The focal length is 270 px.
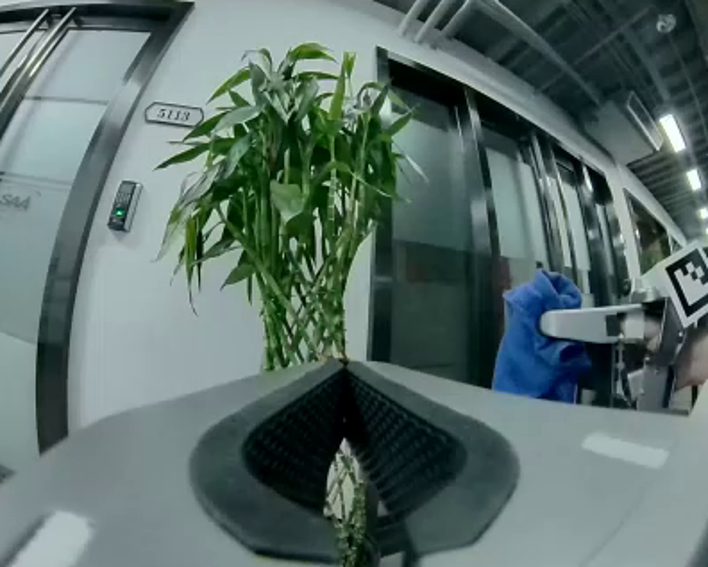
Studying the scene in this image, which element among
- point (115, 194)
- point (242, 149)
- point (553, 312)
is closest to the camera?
point (553, 312)

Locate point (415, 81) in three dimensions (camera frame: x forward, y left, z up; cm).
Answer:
(144.8, -42.8, 130.8)

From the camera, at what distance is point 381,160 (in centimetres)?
64.4

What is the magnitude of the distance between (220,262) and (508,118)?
2248 millimetres

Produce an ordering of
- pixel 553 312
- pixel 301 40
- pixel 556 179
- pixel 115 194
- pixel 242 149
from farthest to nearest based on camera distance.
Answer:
1. pixel 556 179
2. pixel 301 40
3. pixel 115 194
4. pixel 242 149
5. pixel 553 312

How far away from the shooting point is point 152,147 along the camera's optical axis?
82.8cm

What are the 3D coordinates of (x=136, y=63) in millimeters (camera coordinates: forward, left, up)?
(800, 1062, 1021)

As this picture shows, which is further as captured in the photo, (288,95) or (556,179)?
(556,179)

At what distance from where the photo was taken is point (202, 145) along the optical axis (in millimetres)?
469

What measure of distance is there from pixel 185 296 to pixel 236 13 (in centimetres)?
157.0

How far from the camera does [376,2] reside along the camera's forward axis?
1.370 metres

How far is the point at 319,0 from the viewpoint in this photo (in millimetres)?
1184

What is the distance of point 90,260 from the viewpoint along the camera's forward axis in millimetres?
731

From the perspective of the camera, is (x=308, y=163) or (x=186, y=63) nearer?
(x=308, y=163)

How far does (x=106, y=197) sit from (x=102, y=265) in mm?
264

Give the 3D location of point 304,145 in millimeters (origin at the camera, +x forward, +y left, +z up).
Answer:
(537, 108, 302)

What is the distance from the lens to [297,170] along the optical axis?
0.544 meters

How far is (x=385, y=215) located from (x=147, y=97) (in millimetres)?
1220

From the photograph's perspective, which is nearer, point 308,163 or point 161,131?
point 308,163

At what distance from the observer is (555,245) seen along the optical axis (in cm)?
172.8

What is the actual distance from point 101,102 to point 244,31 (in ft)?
2.743

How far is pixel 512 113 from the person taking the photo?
1.691 m

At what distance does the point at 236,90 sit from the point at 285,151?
0.856 meters
